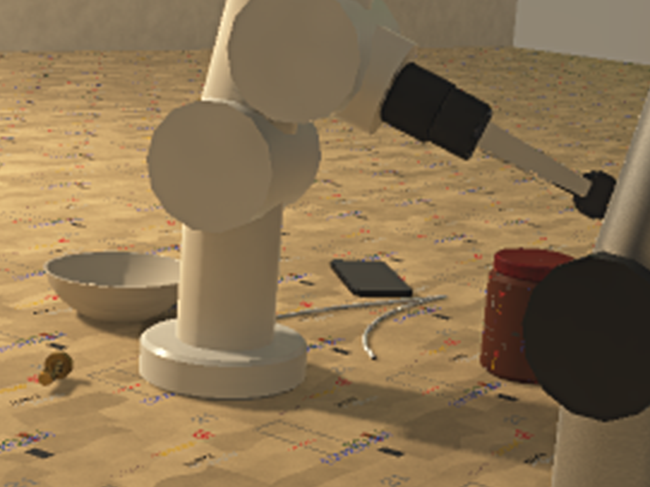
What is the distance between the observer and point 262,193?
3.594ft

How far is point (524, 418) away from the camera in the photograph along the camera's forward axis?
3.732 ft

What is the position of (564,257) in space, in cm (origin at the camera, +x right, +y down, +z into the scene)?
(22.5, 1.4, 124.8)

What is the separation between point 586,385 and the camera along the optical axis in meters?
0.761

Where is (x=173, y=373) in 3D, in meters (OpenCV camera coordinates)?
(-0.123, 0.107, 1.138)

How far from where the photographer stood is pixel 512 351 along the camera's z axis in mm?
1223

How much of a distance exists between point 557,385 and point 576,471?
2.31 inches

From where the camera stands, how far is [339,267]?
159.3 cm

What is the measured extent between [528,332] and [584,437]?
0.235 feet

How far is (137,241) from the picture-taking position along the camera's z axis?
1.691m

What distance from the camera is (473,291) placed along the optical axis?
5.113 ft

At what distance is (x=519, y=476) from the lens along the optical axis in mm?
1010
